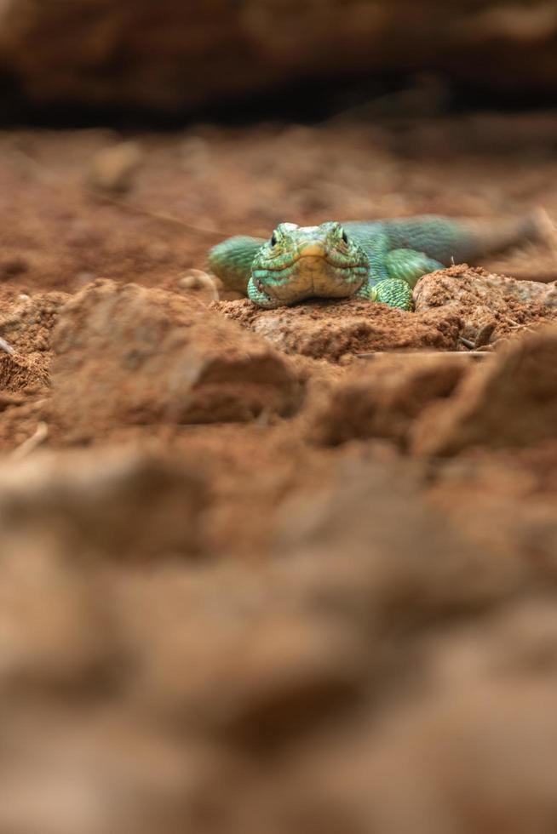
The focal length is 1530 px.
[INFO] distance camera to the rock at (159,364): 33.5 cm.
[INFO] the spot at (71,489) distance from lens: 28.0 cm.
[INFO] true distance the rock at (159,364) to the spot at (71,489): 6.1 cm.
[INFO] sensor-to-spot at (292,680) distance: 26.2 cm.
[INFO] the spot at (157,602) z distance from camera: 26.9 cm.
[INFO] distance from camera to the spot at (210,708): 26.0 cm.
